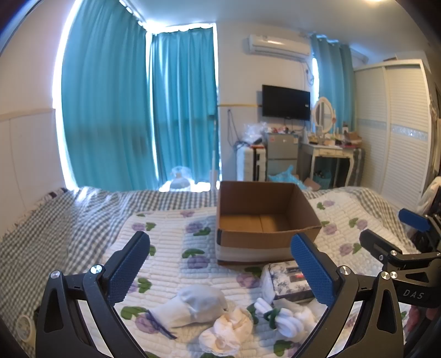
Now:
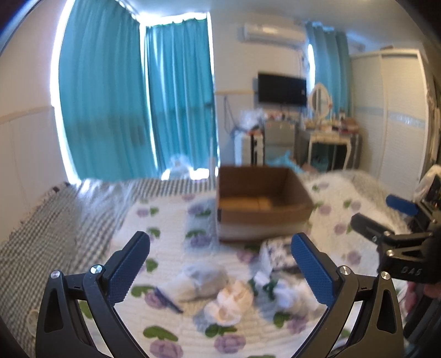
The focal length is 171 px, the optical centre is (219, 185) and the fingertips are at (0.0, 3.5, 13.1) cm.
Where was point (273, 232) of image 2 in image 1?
[276, 255]
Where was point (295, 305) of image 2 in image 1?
[298, 335]
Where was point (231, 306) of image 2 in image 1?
[228, 336]
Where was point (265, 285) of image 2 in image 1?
[267, 312]
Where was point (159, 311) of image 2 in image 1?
[150, 336]
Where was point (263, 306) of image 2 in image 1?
[263, 334]
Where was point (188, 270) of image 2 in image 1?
[183, 294]
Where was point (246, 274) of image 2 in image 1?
[246, 299]
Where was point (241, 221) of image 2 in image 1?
[242, 242]
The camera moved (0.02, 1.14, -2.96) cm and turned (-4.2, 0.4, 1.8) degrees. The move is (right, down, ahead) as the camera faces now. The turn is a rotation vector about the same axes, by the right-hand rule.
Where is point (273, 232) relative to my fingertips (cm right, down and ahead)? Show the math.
In image 1: (276, 255)
Lens distortion: too large to triangulate
Depth ≈ 35.7 cm
Right of the camera ≈ 12.0 cm
Down from the camera ≈ 10.4 cm
From the fingertips = (right, down, depth) − fingertips = (12.0, 10.4, 35.7) − (0.0, 3.5, 13.1) = (12.0, 6.9, 22.6) cm
If I closed now, would that point be between the fingertips? no
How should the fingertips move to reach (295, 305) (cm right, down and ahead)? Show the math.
In image 1: (298, 335)
Lens distortion: too large to triangulate
Depth ≈ 20.4 cm
Right of the camera ≈ 12.4 cm
Down from the camera ≈ 19.5 cm
From the fingertips = (right, down, depth) − fingertips = (12.4, 19.5, 20.4) − (0.0, 3.5, 13.1) = (12.4, 16.0, 7.3) cm
If I closed now, would that point be between the fingertips? no
